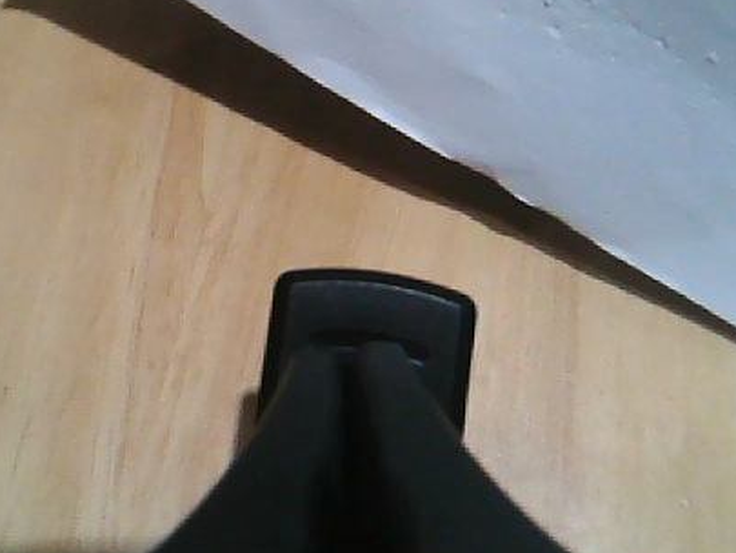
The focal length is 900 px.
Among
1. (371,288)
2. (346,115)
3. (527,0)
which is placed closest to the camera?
(371,288)

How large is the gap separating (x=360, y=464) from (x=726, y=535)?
0.145 meters

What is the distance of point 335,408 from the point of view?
0.100m

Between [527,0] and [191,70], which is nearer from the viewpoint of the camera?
[527,0]

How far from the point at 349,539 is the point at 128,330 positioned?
0.131 metres

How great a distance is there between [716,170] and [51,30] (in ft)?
0.586

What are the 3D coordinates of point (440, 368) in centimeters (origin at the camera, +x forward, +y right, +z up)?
(13.2, 1.0, -1.3)

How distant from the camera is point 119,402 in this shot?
213mm

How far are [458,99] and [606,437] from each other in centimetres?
8.7

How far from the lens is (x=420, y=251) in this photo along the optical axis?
233mm

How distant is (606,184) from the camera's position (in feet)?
0.703

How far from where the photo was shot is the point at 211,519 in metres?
0.079

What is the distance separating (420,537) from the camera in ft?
0.252

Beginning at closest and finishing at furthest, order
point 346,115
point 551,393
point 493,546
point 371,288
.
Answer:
point 493,546 → point 371,288 → point 551,393 → point 346,115

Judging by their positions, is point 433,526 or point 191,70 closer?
point 433,526

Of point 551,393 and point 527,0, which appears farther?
point 551,393

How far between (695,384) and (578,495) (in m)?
0.041

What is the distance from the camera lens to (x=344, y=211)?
235 millimetres

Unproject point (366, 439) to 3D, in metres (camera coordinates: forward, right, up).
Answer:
(0.097, 0.000, -0.017)

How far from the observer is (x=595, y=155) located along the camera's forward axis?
21.1cm

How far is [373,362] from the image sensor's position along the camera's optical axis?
0.111 meters

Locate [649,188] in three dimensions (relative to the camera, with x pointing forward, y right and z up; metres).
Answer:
(0.212, 0.066, 0.021)

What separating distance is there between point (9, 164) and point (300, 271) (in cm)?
13.1
